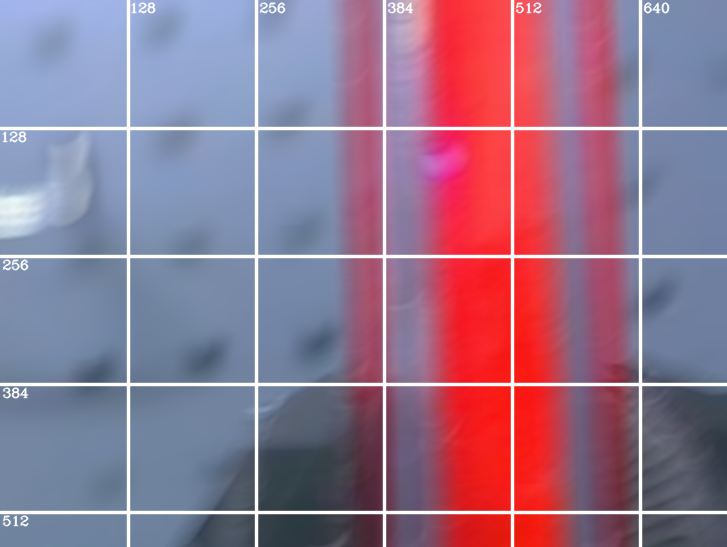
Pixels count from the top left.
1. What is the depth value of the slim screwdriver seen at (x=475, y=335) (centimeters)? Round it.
9 cm
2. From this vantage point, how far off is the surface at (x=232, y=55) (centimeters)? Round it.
24 cm
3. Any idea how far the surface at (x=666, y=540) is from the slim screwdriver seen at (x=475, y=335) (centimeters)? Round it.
2 cm
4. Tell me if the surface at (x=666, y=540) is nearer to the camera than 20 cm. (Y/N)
Y
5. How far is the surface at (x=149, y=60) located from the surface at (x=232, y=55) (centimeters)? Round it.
2 cm
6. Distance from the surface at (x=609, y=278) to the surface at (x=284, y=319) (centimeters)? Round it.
15 cm
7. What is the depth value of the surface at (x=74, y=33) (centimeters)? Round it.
24 cm
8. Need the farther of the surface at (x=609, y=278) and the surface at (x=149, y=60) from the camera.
the surface at (x=149, y=60)
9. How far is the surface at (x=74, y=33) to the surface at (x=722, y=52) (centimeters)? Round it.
15 cm
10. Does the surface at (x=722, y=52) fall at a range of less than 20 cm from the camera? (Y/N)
N
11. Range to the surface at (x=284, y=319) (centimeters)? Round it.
24 cm
